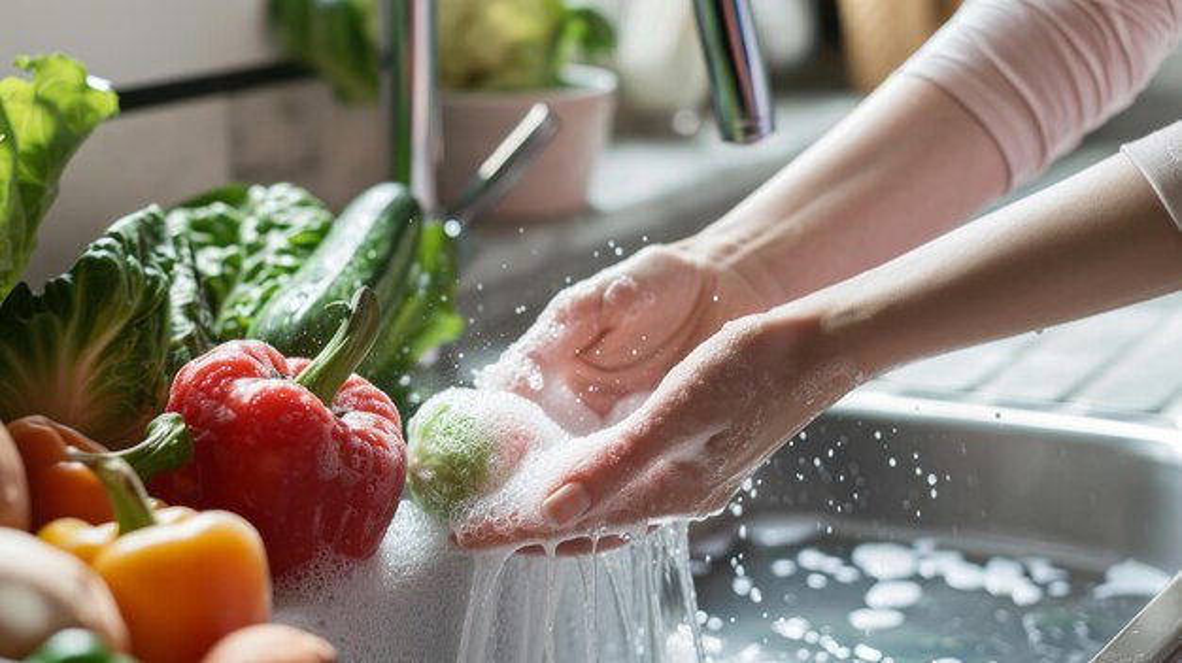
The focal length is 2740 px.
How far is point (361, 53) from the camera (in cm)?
176.9
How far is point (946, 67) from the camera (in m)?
1.396
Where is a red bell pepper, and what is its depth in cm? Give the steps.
Position in the image: (295, 444)
Opposite edges: (185, 365), (389, 520)
Span in the image = √((389 − 185)² + (520 − 365)²) = 256 px
Actual span ≈ 10.0 cm
Depth = focal length × actual span / span in the image = 2740 × 10.0 / 256 = 107.0 cm
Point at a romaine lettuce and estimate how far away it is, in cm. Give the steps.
Position in the image: (250, 246)
Opposite edges: (208, 301), (295, 186)
Span in the image = √((295 − 208)² + (301 − 186)²) = 144 px
Actual span ≈ 7.3 cm
Depth = focal length × actual span / span in the image = 2740 × 7.3 / 144 = 138.9 cm
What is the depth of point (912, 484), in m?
1.483
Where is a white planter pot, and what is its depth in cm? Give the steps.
Position in the image: (557, 157)
Opposite edges: (440, 165), (610, 121)
Span in the image = √((610 − 440)² + (165 − 121)²) = 176 px
Actual span ≈ 12.1 cm
Depth = focal length × actual span / span in the image = 2740 × 12.1 / 176 = 188.4 cm
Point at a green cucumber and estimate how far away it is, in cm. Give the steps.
Position in the image: (346, 269)
Opposite edges: (274, 346), (414, 199)
Span in the image = √((414 − 274)² + (346 − 199)²) = 203 px
Actual span ≈ 10.0 cm
Depth = focal length × actual span / span in the image = 2740 × 10.0 / 203 = 135.0 cm
